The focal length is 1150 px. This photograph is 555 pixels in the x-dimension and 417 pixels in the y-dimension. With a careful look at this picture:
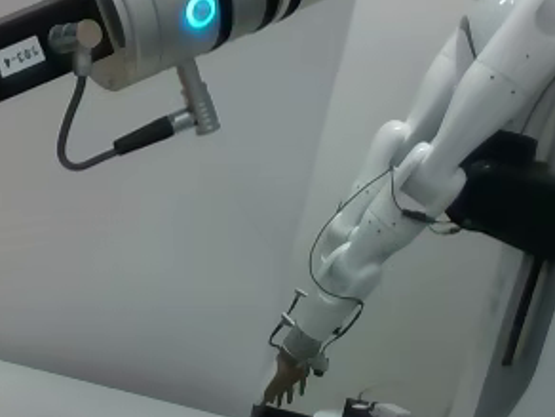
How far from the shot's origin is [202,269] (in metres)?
0.788

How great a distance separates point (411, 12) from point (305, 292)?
2.443 feet

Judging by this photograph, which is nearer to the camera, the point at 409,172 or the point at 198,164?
the point at 198,164

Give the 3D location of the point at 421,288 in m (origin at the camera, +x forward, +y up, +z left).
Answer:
(2.506, -0.171, -0.303)

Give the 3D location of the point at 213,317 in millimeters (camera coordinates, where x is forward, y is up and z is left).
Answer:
(794, -75, 43)

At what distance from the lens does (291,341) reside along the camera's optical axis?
2069 millimetres

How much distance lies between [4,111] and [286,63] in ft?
0.620

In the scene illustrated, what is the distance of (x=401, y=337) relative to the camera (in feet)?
8.327

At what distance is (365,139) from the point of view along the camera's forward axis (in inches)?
104.02

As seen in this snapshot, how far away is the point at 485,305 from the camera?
2.223 m

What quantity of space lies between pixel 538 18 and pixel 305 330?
2.128ft

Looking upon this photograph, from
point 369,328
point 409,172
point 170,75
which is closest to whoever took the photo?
point 170,75

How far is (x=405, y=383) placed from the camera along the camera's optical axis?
2548 mm

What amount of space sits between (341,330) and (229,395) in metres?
1.266

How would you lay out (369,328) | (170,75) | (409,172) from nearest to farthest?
(170,75) → (409,172) → (369,328)

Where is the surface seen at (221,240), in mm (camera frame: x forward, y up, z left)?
(786, -22, 38)

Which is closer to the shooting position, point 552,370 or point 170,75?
point 170,75

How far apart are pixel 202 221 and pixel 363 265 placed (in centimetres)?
120.5

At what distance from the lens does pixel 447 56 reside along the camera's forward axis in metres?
2.186

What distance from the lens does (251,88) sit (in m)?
0.771

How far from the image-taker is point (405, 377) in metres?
2.544

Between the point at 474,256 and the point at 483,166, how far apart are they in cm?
47.2

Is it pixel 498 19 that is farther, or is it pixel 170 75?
pixel 498 19
